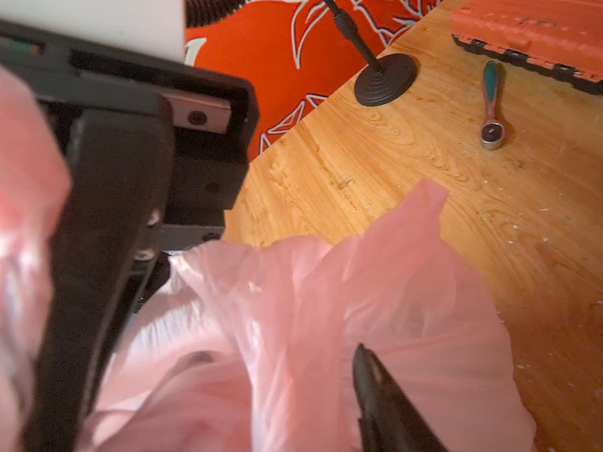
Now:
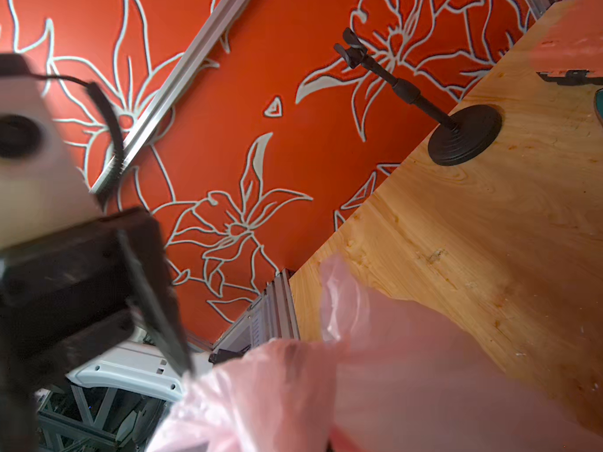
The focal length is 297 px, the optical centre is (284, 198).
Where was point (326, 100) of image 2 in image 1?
[266, 15]
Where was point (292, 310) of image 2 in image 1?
hidden
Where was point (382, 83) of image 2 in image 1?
[324, 10]
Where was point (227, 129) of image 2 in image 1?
hidden
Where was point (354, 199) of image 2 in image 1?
[282, 125]
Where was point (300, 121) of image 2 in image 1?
[237, 31]
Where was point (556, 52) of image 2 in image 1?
[469, 19]
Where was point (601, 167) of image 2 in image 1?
[474, 125]
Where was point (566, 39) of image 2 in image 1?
[478, 9]
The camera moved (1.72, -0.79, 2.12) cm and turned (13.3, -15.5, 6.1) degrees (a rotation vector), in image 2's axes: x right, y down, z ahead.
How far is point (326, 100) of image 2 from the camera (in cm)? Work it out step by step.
Match in image 1: (266, 15)
Lens distortion: small, but non-square pixels can throw off triangulation
Estimated depth ≈ 59.9 cm
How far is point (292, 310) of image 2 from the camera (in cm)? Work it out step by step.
Match in image 1: hidden, so can't triangulate
Estimated depth ≈ 60.7 cm
